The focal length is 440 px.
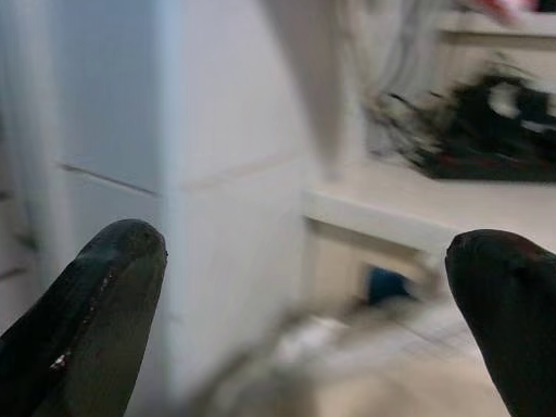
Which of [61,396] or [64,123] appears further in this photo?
[64,123]

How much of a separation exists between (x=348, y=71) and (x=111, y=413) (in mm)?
483

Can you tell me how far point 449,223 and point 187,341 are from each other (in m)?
0.280

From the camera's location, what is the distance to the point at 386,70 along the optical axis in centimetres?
60.0

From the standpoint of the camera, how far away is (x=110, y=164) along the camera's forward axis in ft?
1.070

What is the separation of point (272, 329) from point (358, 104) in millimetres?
299

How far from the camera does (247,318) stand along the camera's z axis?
449mm

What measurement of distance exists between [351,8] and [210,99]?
0.797 feet

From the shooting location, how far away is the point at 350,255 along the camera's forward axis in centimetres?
50.7

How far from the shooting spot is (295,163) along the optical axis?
1.496ft

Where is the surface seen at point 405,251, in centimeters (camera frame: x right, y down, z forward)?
(13.5, 4.5, 46.9)

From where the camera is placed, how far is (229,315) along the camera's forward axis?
41.6 centimetres

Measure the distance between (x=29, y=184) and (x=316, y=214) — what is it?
11.38 inches

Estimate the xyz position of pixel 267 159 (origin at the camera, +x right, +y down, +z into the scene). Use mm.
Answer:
(-10, -46, 403)

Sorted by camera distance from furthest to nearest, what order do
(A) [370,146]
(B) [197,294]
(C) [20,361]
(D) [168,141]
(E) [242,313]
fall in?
(A) [370,146] > (E) [242,313] > (B) [197,294] > (D) [168,141] > (C) [20,361]

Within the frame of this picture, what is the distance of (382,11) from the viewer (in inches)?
21.42

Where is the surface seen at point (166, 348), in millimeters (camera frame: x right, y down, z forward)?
(-91, 113, 359)

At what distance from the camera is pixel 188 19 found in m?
0.276

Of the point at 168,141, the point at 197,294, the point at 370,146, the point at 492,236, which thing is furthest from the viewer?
the point at 370,146

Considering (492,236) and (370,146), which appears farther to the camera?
(370,146)

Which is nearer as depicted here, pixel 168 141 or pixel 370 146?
pixel 168 141

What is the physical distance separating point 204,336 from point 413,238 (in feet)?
0.751

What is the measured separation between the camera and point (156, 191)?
31.0 centimetres
